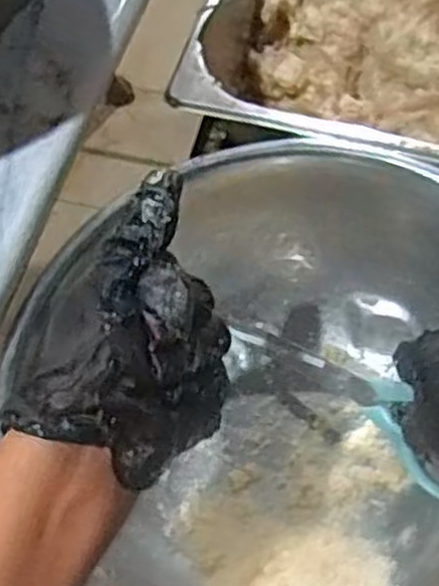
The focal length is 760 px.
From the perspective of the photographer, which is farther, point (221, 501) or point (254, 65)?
point (254, 65)

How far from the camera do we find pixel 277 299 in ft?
1.779

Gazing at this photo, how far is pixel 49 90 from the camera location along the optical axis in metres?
0.488

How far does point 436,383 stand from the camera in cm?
38.9

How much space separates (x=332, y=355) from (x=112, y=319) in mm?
244

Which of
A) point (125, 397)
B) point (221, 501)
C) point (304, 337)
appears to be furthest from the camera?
point (304, 337)

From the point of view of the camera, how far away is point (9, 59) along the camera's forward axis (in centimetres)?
50.0

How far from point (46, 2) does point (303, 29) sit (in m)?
0.200

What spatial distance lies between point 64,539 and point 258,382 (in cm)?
26.0

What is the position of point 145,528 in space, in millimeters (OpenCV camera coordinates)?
(-47, 149, 475)

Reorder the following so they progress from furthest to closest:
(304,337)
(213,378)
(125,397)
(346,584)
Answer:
(304,337), (346,584), (213,378), (125,397)

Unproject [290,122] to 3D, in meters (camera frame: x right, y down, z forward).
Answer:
(0.048, -0.111, 0.519)

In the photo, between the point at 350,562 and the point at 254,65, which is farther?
the point at 254,65

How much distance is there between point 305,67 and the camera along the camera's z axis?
61.4cm

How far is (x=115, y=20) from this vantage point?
20.06 inches

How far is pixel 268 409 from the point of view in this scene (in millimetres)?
524

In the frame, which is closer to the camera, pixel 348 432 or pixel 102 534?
pixel 102 534

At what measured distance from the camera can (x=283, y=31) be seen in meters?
0.626

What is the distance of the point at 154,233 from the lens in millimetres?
347

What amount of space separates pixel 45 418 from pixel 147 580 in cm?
19.7

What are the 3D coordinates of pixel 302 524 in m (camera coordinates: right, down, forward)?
(0.054, 0.150, 0.479)

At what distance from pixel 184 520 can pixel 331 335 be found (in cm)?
16.1

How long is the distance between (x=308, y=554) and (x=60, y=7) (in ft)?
1.230
